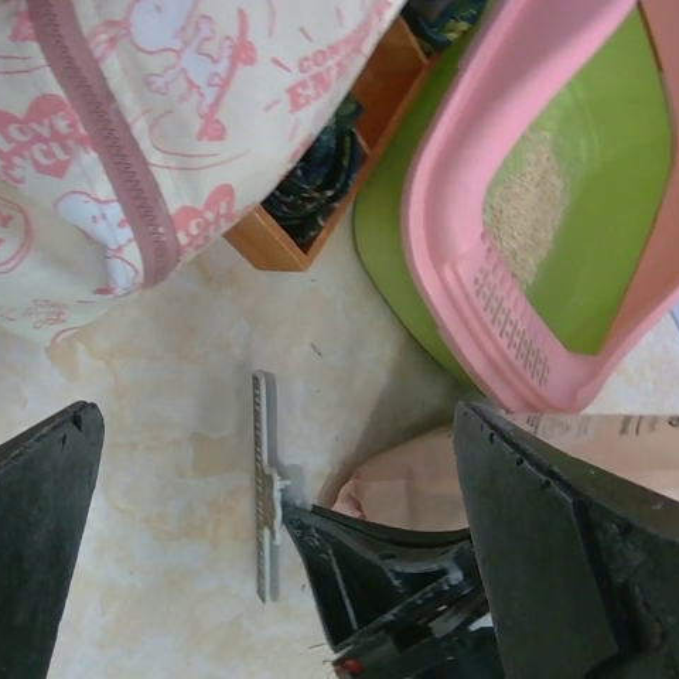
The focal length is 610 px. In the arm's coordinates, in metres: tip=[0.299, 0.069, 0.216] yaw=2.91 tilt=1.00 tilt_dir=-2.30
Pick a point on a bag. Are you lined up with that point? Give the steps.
Bag: pixel (43, 140)
Going straight down, the gripper lands at: (39, 367)
Offset right in the picture ~ -0.026 m
Offset up in the picture ~ 0.087 m
Picture right, in the arm's axes = (cos(yaw), sin(yaw)) = (cos(2.91), sin(2.91)) = (-0.973, 0.230)
Picture up, in the arm's axes = (-sin(yaw), cos(yaw)) = (-0.230, -0.973)
Move = offset right * picture right + offset up * picture up = -0.026 * (-0.973, 0.230) + 0.087 * (-0.230, -0.973) = (0.005, -0.091) m
New position = tip + move = (0.299, 0.069) + (0.005, -0.091) = (0.304, -0.022) m
Length of the move = sqrt(0.005**2 + (-0.091)**2) = 0.091 m
Lined up (within 0.02 m)? 0.091 >= 0.02, so no
